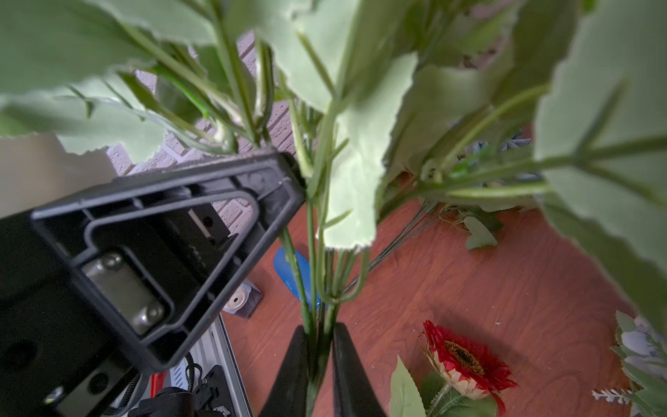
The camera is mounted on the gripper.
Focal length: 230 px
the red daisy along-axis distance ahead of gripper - 79mm
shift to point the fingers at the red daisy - Right 160mm and down 162mm
